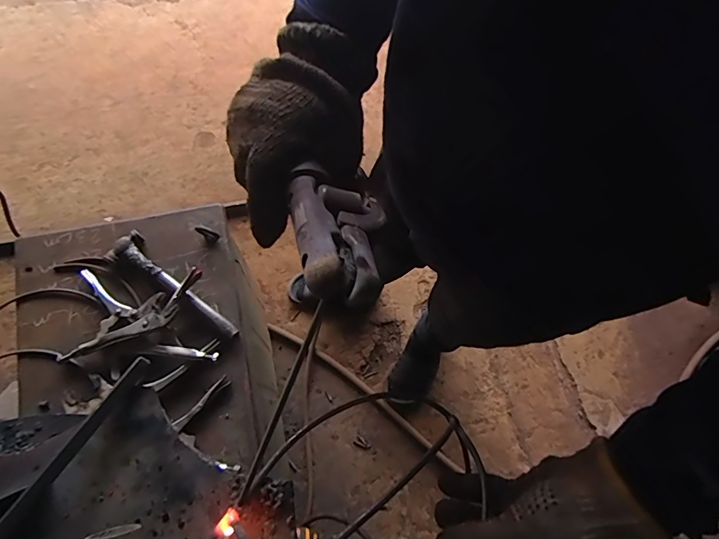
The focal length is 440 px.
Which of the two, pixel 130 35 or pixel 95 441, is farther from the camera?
pixel 130 35

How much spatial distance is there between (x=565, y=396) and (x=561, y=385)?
31 millimetres

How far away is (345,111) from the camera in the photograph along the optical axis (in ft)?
1.07

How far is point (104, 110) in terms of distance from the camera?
1554mm

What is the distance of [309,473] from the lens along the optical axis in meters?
1.10

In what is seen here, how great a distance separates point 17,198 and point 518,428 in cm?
160.2

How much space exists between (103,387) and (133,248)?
21.0 cm

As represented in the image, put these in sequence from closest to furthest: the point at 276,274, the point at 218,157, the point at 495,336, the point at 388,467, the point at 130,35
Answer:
the point at 495,336
the point at 388,467
the point at 276,274
the point at 218,157
the point at 130,35

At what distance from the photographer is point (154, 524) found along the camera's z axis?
311 millimetres

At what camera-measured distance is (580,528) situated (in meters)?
0.29

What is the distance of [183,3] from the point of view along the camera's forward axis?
1887mm

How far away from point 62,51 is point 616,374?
222.8cm

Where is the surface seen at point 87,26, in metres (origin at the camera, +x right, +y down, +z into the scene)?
(-1.104, -0.986, 1.801)

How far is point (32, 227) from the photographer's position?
1309 mm

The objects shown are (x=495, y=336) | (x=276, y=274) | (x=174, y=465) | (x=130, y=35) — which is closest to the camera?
(x=174, y=465)

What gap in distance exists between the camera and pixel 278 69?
0.32 m

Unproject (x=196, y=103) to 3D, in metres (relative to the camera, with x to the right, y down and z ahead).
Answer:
(-0.567, -0.577, 1.540)

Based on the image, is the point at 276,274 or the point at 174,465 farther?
the point at 276,274

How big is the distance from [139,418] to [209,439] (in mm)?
333

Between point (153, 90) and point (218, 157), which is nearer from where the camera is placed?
point (218, 157)

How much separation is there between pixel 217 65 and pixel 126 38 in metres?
0.41

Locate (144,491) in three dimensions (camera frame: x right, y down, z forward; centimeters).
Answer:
(-15.4, 15.9, 31.7)

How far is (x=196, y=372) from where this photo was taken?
650 mm
